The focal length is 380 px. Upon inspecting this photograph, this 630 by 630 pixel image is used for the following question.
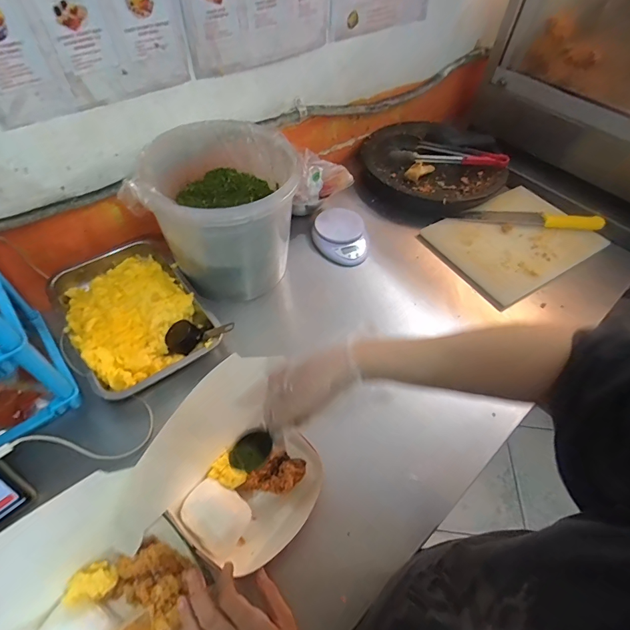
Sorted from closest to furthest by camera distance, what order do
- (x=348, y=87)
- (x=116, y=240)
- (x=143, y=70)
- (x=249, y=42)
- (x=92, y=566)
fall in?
(x=92, y=566)
(x=143, y=70)
(x=249, y=42)
(x=116, y=240)
(x=348, y=87)

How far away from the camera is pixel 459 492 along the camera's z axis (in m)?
0.560

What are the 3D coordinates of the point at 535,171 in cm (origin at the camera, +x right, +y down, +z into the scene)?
(58.3, -38.0, 100.3)

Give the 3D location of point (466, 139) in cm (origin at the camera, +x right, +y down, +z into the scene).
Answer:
(40.8, -47.4, 102.3)

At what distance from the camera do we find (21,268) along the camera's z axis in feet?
2.290

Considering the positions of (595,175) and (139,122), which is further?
(595,175)

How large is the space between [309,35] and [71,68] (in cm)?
44.3

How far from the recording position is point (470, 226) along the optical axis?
2.785 ft

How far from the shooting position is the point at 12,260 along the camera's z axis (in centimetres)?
68.6

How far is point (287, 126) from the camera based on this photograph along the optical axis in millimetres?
836

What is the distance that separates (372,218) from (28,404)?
760 millimetres

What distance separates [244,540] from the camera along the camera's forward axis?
494 mm

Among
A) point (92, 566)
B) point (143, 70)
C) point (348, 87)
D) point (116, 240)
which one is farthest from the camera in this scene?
point (348, 87)

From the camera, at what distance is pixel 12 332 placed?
1.432ft

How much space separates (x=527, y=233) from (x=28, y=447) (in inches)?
39.05

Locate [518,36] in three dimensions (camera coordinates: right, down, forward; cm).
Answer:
(55.7, -76.1, 103.6)

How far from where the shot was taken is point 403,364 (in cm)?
39.3

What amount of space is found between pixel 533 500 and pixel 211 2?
1.608m

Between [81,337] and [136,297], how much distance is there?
0.104 meters

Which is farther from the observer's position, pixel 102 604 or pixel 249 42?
pixel 249 42

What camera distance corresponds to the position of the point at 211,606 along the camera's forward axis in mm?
381

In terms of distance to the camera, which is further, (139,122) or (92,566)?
(139,122)

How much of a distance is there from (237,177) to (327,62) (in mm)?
341
